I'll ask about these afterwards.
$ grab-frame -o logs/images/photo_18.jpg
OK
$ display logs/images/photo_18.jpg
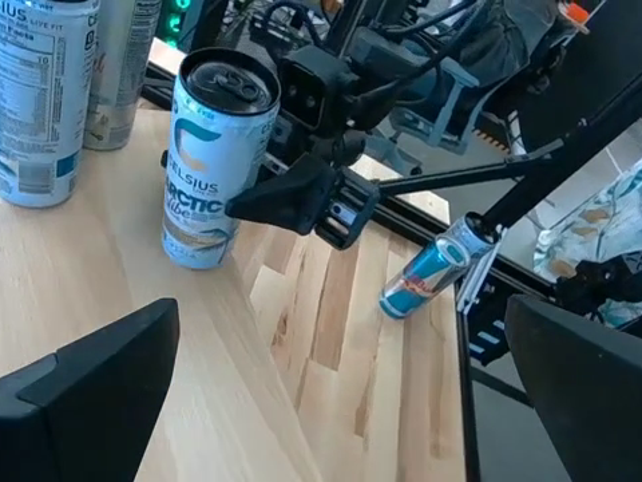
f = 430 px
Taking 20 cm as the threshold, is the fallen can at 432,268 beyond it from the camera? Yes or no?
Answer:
yes
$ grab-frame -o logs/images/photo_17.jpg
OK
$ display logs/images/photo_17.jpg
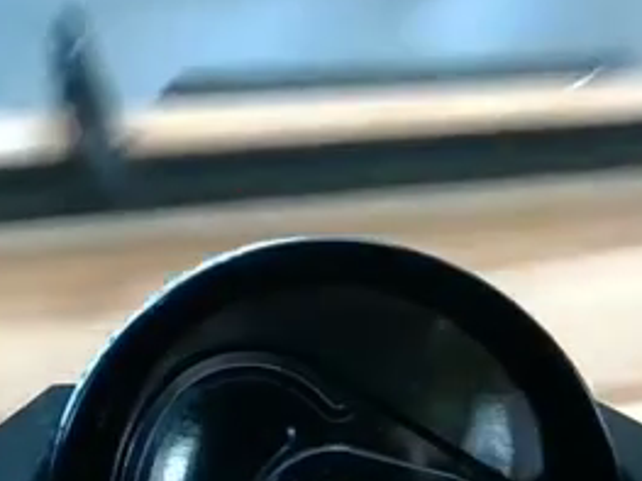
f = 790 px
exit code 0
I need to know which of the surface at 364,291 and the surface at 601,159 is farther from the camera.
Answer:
the surface at 601,159
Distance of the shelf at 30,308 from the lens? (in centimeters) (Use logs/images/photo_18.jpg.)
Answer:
approx. 25.7 cm
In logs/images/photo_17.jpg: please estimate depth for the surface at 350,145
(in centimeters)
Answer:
approx. 30.9 cm
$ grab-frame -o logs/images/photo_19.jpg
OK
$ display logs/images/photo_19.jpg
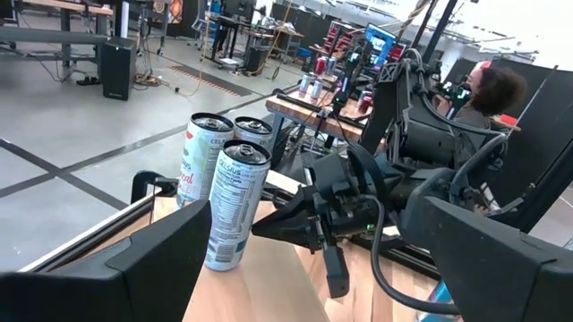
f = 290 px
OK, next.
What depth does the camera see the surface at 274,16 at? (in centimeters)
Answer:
approx. 517.4 cm
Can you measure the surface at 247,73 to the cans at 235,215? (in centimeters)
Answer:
approx. 562.6 cm
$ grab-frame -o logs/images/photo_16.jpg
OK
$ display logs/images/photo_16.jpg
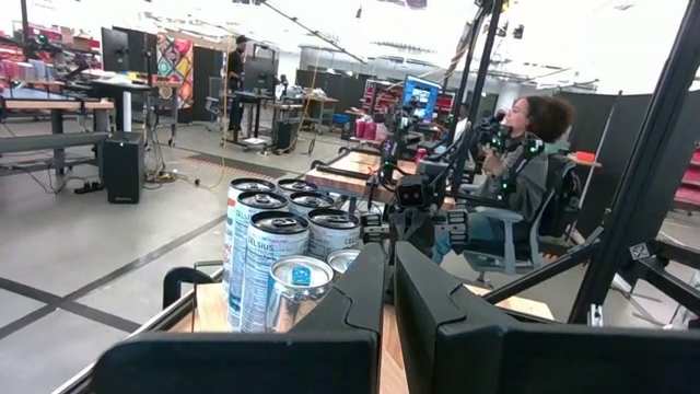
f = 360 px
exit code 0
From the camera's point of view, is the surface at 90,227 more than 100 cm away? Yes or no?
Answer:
yes
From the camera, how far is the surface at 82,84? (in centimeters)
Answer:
approx. 351.2 cm
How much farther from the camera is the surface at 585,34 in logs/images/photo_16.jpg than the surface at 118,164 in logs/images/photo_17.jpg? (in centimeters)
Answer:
405.8 cm
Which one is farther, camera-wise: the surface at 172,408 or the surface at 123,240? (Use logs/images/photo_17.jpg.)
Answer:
the surface at 123,240
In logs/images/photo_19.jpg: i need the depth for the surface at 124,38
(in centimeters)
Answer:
approx. 342.7 cm
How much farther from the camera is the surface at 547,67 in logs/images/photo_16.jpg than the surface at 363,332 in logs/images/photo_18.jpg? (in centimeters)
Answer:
402.4 cm
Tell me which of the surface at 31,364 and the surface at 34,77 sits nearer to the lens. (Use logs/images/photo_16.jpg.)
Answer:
the surface at 31,364
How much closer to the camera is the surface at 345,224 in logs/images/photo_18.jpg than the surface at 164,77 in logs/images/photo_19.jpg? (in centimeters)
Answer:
415.2 cm
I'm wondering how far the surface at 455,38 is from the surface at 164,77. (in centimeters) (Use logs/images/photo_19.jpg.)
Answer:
approx. 466.5 cm
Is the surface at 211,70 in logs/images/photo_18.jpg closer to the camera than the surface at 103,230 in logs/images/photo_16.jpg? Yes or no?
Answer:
yes
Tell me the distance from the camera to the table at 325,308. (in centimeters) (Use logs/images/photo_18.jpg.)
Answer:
approx. 57.4 cm
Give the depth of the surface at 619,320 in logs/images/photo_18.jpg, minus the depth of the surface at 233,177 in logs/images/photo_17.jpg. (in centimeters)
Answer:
205.2 cm
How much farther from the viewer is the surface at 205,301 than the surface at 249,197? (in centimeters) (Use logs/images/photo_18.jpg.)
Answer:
approx. 5.2 cm
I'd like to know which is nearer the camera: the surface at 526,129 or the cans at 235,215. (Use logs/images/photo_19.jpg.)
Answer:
the cans at 235,215
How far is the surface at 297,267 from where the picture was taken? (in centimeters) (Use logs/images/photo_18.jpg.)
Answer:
approx. 59.9 cm
